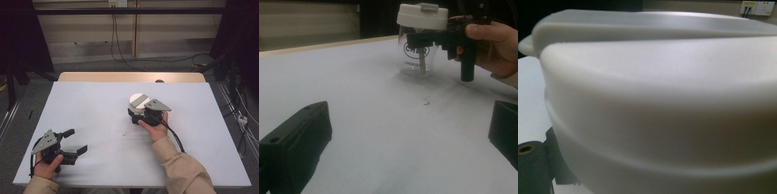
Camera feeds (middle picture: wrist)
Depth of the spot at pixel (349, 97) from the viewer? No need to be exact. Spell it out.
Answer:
twenty-six centimetres
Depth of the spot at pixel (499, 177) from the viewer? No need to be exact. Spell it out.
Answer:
seventeen centimetres
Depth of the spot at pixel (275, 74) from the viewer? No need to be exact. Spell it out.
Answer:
thirty centimetres
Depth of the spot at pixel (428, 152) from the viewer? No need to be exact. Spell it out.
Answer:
nineteen centimetres
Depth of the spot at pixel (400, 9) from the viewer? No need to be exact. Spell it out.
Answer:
twenty-eight centimetres
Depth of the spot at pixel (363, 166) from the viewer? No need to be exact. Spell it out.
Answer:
sixteen centimetres
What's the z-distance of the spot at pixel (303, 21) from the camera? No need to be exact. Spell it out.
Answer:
one hundred forty-four centimetres
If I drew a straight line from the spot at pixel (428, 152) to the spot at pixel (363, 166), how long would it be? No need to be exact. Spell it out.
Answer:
seven centimetres
